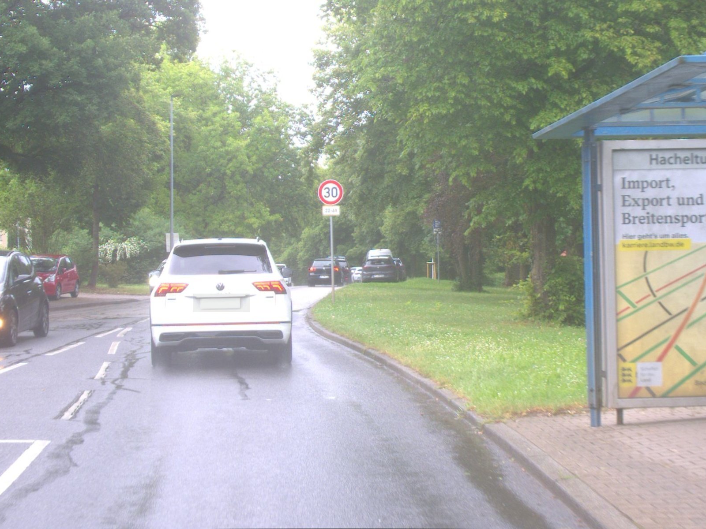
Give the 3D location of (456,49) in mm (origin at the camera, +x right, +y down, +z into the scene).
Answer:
(1566, -3249, 22990)

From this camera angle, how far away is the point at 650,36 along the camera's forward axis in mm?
22399

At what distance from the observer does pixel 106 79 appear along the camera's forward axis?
42.6m

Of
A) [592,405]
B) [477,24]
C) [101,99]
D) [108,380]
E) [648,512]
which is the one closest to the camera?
[648,512]

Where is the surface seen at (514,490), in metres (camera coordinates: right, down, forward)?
(0.99, 1.38, 9.27)

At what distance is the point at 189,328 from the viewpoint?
18.2 metres

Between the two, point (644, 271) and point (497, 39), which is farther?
point (497, 39)

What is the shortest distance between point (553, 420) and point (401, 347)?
26.2 ft

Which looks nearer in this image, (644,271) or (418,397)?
(644,271)

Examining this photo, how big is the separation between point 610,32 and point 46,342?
10268 mm

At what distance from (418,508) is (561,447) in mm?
2086

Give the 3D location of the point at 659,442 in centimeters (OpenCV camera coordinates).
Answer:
(211, 122, 1045)

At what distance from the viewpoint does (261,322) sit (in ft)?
59.6

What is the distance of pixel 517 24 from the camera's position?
23.2m

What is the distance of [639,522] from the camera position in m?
7.72

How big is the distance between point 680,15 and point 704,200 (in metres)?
12.4

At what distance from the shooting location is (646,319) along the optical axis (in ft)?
37.3

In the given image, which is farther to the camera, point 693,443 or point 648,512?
point 693,443

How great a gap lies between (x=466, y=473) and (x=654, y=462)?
120cm

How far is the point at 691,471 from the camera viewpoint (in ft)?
30.4

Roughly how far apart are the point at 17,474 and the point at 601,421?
4431 mm

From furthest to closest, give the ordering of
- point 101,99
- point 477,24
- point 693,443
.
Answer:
1. point 101,99
2. point 477,24
3. point 693,443

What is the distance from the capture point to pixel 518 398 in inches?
505
